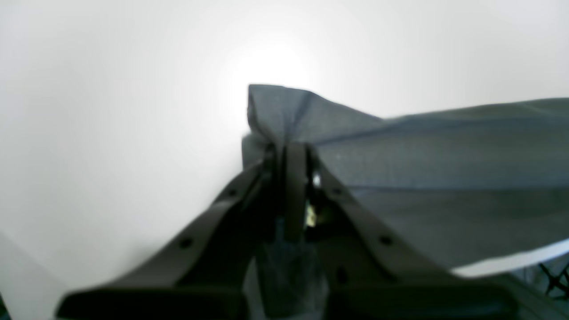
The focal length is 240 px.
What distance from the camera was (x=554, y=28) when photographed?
0.18m

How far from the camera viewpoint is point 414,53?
0.562 ft

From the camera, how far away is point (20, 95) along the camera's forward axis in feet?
0.53

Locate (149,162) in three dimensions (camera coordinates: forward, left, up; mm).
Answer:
(172, 100, 0)

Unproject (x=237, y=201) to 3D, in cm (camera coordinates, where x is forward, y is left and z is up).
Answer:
(8.2, 1.8, -1.3)

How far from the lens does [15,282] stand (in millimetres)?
184

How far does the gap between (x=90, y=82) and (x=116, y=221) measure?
0.327 ft

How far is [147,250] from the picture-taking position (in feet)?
0.60

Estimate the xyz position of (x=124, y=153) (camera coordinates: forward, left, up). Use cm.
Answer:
(17.0, 11.7, 0.6)

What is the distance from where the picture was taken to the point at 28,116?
163mm

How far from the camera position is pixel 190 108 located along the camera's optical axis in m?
0.17

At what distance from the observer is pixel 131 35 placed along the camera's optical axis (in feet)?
0.52

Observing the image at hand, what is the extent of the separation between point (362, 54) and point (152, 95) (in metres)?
0.15

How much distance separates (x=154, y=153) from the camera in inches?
6.74

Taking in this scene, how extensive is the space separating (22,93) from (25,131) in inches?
1.01

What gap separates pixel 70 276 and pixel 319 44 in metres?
0.26

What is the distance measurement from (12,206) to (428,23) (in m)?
0.33

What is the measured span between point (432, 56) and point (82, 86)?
245 mm
